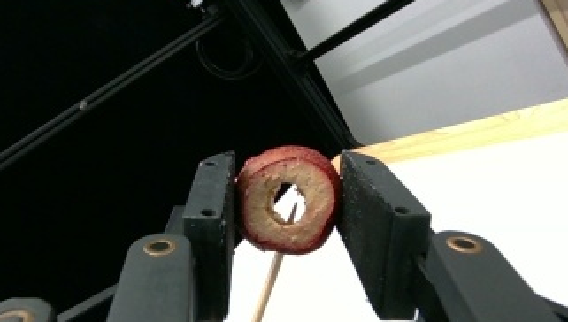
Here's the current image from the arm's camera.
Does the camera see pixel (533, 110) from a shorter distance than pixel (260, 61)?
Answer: yes
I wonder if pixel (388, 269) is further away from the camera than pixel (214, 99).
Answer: no
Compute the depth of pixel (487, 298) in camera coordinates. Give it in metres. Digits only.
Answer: 0.058
